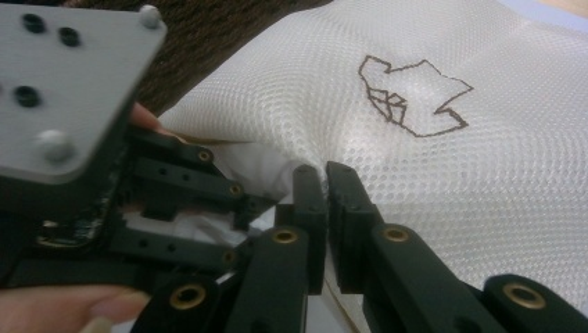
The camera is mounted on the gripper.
From the camera's point of view, is the point at (121,47) or the point at (261,171) farther away?
A) the point at (261,171) B) the point at (121,47)
A
From the camera's point of view, is the point at (519,63) or the point at (129,32) farther away?
A) the point at (519,63) B) the point at (129,32)
A
The point at (584,160) or the point at (257,121): which one is nearer the camera?
A) the point at (584,160) B) the point at (257,121)
B
